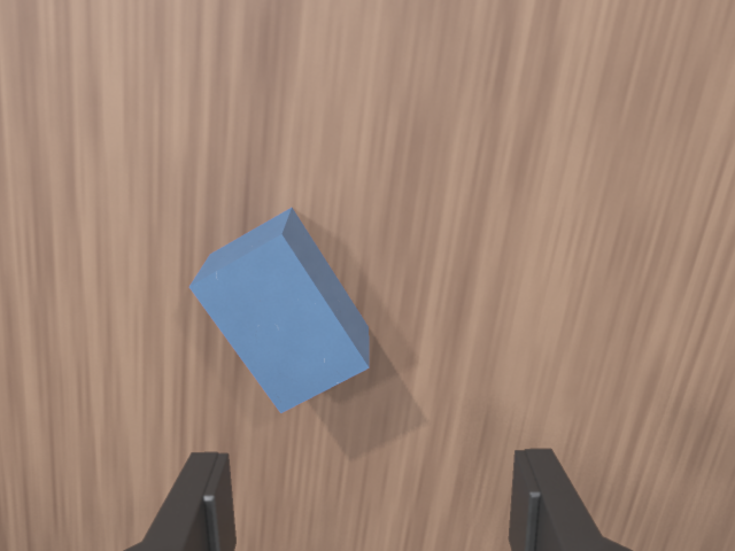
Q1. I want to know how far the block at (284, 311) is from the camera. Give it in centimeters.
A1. Around 21.4 centimeters.

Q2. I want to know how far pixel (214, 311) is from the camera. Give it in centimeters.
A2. Around 21.4 centimeters.

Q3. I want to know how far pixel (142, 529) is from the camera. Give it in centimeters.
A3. Around 28.2 centimeters.

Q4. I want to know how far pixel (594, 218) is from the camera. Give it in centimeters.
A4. Around 23.5 centimeters.

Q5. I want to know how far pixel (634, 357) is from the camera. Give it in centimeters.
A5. Around 25.4 centimeters.

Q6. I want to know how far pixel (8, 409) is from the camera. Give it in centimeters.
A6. Around 26.1 centimeters.

